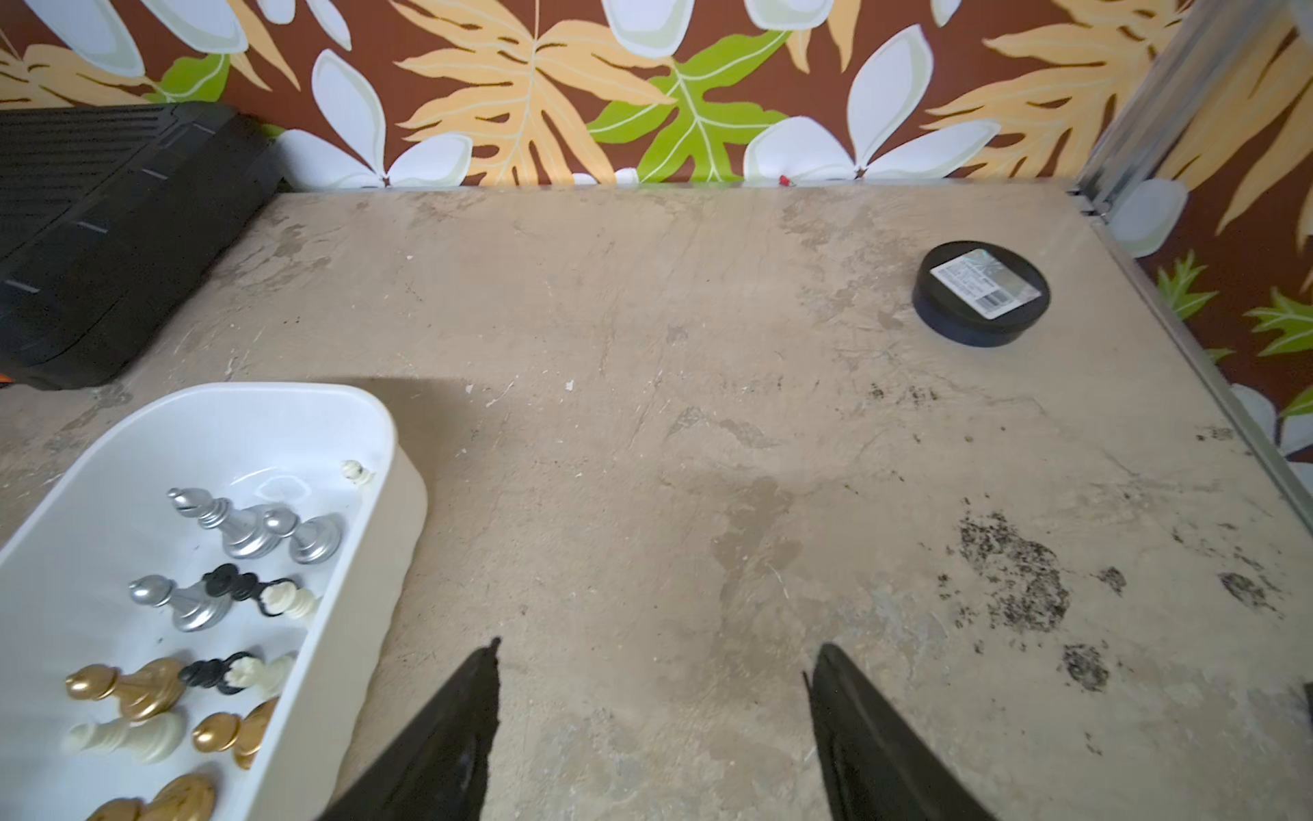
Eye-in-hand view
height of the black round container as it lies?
about 0.023 metres
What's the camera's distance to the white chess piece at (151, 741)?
about 0.211 metres
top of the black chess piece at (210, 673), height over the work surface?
about 0.031 metres
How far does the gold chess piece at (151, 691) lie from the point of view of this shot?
about 0.214 metres
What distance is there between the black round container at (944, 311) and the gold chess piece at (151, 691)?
about 0.482 metres
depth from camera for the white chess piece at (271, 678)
about 0.217 metres
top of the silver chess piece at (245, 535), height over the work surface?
about 0.055 metres
